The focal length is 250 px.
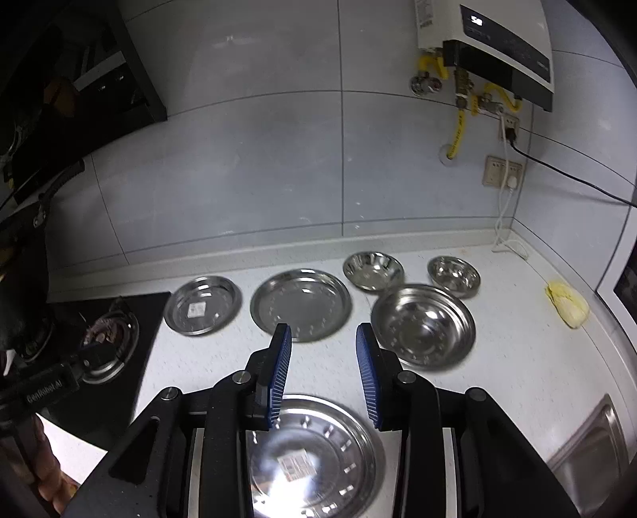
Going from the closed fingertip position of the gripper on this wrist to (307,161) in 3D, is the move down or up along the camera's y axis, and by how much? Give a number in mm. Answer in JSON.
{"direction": "up", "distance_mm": 244}

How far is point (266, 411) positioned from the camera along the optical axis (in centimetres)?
6.8

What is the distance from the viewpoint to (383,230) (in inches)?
21.87

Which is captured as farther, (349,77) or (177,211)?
(177,211)

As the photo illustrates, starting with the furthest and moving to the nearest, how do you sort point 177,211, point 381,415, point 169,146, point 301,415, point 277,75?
1. point 177,211
2. point 169,146
3. point 277,75
4. point 301,415
5. point 381,415

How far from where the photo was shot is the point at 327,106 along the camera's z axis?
0.379 m

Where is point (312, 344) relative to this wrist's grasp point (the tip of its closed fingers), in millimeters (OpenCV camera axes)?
(-12, 86, 253)

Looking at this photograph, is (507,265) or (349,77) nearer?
(349,77)

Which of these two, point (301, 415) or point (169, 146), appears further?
point (169, 146)

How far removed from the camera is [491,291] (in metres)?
0.453

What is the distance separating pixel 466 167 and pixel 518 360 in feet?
1.448

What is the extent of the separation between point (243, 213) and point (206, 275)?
0.163 m

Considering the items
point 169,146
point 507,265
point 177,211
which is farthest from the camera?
point 507,265

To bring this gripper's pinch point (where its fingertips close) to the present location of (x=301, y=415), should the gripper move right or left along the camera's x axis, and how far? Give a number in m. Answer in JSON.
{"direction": "left", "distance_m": 0.025}

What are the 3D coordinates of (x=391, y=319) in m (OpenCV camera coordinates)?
(0.118, 0.084, 0.385)

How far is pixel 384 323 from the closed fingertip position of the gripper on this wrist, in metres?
0.267

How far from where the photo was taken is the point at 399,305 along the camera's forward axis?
1.307ft

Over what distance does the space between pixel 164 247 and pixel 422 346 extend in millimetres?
586

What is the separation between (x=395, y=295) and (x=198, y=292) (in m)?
0.403

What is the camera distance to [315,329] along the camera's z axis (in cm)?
40.5

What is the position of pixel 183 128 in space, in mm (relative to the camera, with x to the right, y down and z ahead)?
(-259, -267, 357)

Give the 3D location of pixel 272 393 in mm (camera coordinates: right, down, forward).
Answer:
(-16, 43, 76)

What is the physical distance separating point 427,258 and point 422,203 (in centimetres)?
13.7

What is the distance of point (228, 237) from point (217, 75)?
0.348 m

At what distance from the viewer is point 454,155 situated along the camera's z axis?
0.435m

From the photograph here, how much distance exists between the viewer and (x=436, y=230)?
57.6 centimetres

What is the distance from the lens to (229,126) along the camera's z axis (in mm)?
375
